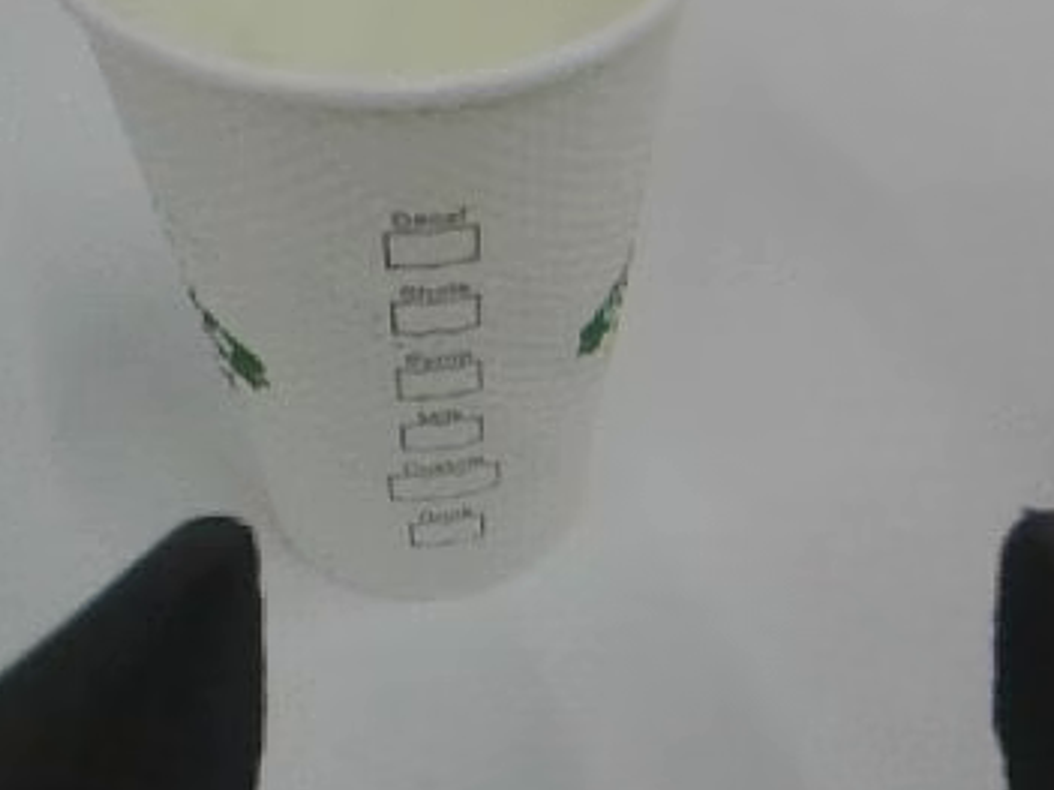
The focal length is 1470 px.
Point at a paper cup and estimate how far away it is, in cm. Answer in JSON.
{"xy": [379, 148], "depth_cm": 17.1}
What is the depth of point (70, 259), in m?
0.315
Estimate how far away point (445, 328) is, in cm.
20.0
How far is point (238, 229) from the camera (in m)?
0.188
